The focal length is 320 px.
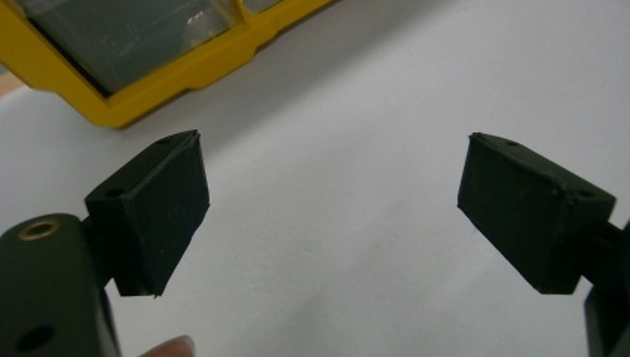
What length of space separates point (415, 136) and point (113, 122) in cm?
21.1

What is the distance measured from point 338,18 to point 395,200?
0.184 meters

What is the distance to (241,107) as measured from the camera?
0.239m

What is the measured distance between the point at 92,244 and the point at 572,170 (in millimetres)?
208

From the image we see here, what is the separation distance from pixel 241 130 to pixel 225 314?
0.122 metres

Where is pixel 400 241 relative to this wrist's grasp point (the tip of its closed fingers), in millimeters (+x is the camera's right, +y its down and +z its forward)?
(39, 36, 55)

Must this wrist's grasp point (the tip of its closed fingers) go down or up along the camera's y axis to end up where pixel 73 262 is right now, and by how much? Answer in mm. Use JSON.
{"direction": "down", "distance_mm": 19}

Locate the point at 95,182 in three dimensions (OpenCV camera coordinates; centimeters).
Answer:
(-15.3, 0.2, 22.3)

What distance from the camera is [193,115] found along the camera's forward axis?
244mm

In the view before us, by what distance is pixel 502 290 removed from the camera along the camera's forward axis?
0.144 meters

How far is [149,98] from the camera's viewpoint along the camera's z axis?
0.237m

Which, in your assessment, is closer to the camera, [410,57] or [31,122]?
[410,57]

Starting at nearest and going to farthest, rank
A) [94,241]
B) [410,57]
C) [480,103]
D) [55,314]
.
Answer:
[55,314] → [94,241] → [480,103] → [410,57]

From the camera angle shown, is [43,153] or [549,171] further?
[43,153]

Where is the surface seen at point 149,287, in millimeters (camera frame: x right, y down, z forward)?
(-38, 25, 74)

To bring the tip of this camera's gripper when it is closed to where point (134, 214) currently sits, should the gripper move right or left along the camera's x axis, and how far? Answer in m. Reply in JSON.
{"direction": "left", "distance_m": 0.043}

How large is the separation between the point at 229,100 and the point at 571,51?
0.782 feet

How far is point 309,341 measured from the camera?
146mm

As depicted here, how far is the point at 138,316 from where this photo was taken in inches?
6.54

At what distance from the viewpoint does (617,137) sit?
17.3 cm

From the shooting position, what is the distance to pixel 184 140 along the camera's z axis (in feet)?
0.304

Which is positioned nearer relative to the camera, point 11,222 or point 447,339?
point 447,339

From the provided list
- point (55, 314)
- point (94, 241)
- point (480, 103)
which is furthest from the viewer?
point (480, 103)

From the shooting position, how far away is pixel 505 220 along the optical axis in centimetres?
8.5

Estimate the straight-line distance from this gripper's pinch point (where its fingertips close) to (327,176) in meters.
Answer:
0.085

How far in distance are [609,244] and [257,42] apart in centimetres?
25.3

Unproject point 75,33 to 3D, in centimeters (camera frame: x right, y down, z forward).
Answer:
(-14.7, -8.9, 19.6)
